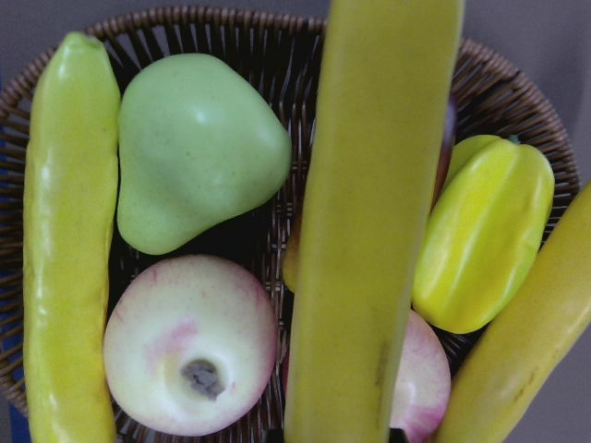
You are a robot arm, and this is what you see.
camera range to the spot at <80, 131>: 6.5 inches
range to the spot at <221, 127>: 6.0 inches
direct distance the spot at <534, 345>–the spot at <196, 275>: 6.6 inches
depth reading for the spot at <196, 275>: 7.5 inches
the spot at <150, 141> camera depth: 6.3 inches
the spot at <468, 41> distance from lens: 7.8 inches
